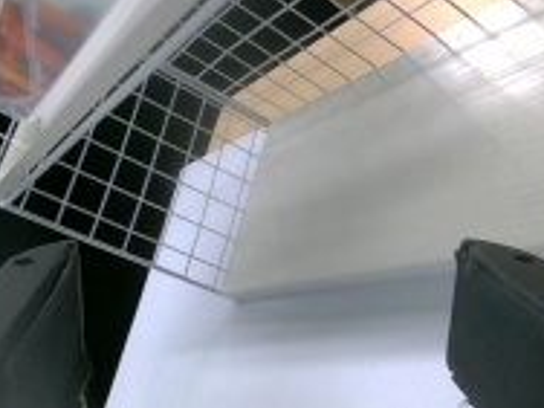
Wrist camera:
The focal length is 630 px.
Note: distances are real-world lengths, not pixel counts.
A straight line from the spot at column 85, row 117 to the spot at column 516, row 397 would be twenty-four centimetres long.
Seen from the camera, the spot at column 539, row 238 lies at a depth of twenty-seven centimetres.
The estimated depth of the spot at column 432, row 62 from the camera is thirty-nine centimetres.
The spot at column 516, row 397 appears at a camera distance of eight centimetres.
